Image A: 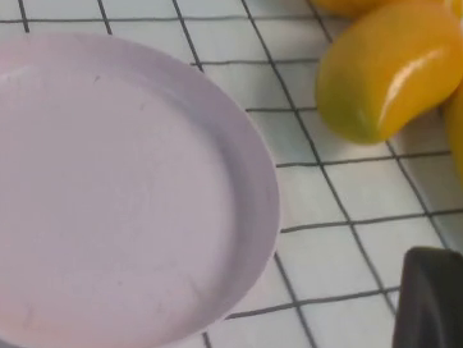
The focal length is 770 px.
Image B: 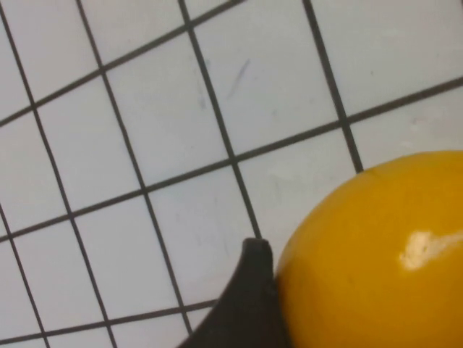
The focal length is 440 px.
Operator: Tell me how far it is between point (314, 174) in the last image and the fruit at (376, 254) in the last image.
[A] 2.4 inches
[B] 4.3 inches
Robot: A
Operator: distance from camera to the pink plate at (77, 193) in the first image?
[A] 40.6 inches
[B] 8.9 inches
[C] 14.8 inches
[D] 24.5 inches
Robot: C
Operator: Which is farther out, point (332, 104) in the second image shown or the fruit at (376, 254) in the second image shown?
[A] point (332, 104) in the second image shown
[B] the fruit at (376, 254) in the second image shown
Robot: A
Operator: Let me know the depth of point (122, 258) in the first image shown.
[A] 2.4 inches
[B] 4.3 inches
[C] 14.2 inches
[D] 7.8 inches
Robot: C
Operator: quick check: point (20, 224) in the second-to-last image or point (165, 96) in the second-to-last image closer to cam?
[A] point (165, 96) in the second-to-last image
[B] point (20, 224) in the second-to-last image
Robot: B
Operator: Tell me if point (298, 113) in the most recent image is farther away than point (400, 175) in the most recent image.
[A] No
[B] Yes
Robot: B
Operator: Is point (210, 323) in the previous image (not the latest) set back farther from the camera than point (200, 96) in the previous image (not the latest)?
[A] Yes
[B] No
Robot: B
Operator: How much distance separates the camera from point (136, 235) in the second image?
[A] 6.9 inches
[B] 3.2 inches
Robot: A
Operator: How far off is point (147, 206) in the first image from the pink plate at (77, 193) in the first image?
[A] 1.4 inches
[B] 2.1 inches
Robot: A
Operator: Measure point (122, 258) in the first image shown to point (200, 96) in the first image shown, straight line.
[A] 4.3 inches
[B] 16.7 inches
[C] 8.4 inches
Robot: A
